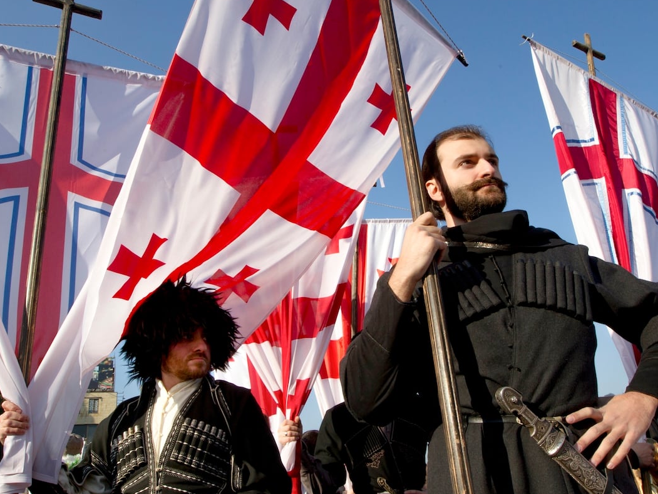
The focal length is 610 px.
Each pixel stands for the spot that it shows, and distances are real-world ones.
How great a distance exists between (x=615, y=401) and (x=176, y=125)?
2.24m

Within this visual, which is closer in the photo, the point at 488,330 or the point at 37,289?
the point at 488,330

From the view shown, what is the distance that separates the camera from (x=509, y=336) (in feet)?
5.61

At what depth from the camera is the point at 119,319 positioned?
8.80 ft

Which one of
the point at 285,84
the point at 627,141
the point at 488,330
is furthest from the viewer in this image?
the point at 627,141

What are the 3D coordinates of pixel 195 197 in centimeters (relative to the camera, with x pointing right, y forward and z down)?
(-62, 288, -23)

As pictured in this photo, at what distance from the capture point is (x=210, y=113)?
9.90ft

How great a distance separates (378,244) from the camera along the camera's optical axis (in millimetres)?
8725

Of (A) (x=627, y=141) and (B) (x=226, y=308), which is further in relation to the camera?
(A) (x=627, y=141)

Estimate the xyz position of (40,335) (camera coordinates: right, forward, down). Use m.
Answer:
(-1.73, 3.72, 0.53)

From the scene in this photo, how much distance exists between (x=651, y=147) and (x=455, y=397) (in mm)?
5795

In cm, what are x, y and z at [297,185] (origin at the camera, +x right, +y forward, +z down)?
(-16, 321, -32)

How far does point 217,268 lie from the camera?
10.0ft

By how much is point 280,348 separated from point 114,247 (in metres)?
2.56

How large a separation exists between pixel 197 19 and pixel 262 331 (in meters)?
2.70

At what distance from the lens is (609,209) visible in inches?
211

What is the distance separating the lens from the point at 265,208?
3.09 meters

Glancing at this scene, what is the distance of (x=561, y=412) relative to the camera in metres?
1.60

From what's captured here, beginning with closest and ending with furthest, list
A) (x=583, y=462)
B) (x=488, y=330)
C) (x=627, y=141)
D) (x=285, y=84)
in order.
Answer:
1. (x=583, y=462)
2. (x=488, y=330)
3. (x=285, y=84)
4. (x=627, y=141)

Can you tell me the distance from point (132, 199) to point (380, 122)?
1423 millimetres

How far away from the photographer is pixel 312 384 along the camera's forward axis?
4.71 meters

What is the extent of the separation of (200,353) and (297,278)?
2.10 feet
